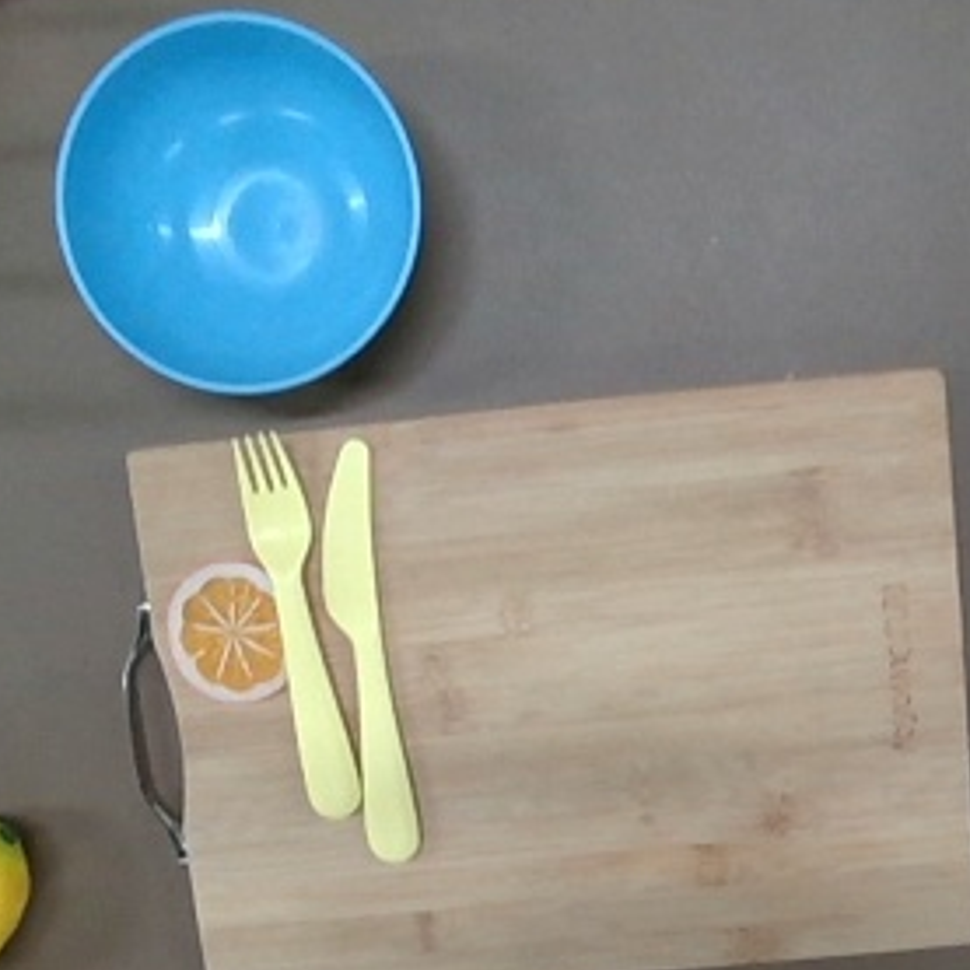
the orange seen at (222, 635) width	0.045 m
